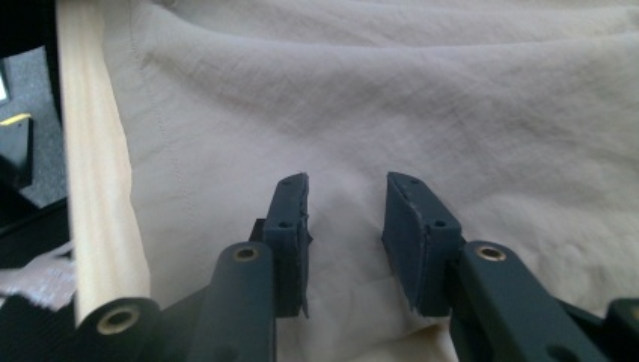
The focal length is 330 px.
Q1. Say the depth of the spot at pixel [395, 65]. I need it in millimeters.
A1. 154 mm

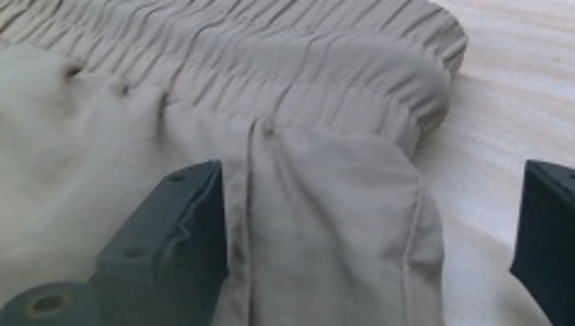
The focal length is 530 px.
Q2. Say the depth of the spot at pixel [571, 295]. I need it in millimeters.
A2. 77 mm

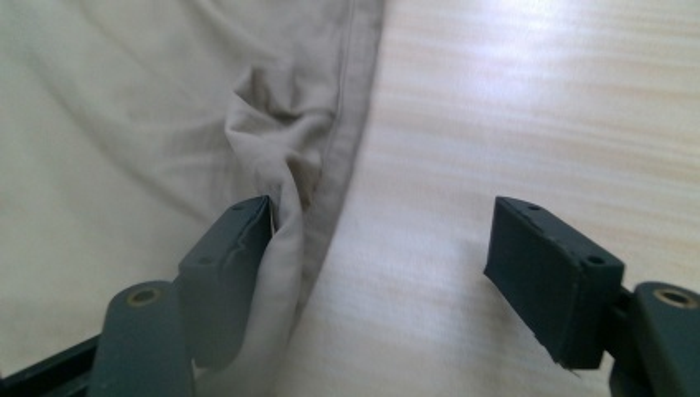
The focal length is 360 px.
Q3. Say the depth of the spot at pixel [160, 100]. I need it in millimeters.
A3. 163 mm

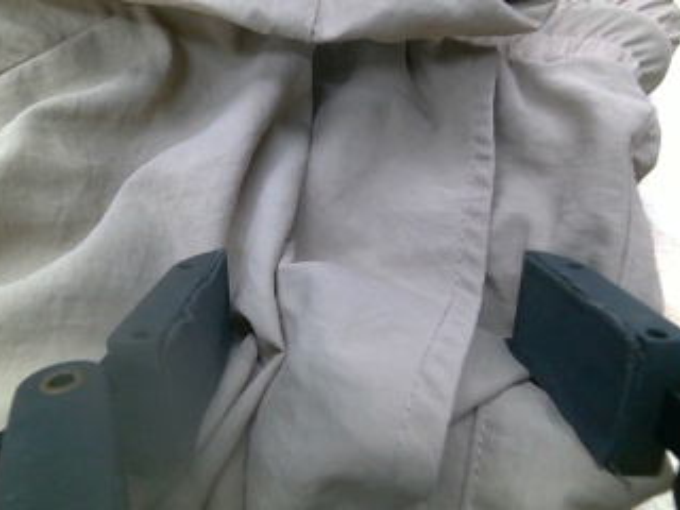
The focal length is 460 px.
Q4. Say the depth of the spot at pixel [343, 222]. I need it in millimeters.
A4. 113 mm

